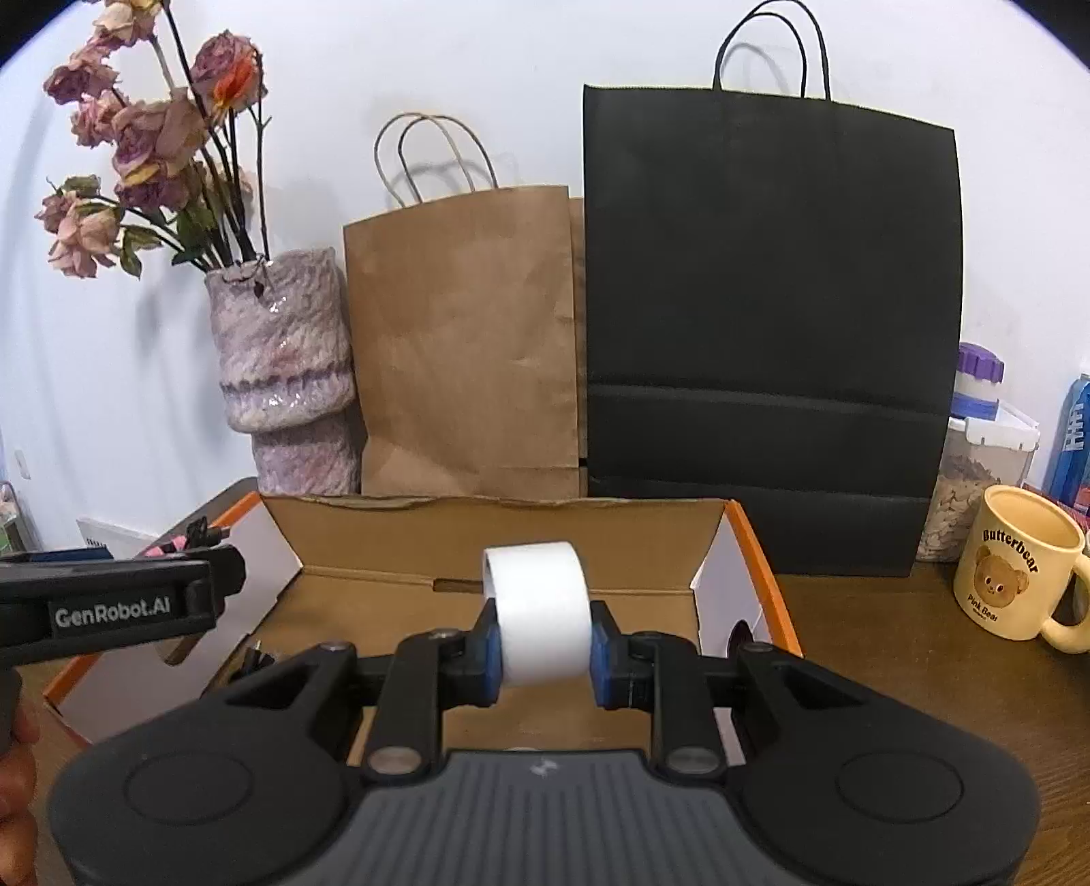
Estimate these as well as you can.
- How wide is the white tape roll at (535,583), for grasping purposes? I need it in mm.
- 23 mm
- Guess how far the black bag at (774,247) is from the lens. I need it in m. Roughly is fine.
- 0.26 m
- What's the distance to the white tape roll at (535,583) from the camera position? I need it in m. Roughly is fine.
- 0.13 m
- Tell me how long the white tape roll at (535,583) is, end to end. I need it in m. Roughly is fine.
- 0.04 m
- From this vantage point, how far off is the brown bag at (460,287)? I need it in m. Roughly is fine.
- 0.36 m
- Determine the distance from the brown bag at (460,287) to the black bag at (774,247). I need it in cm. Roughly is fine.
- 23 cm
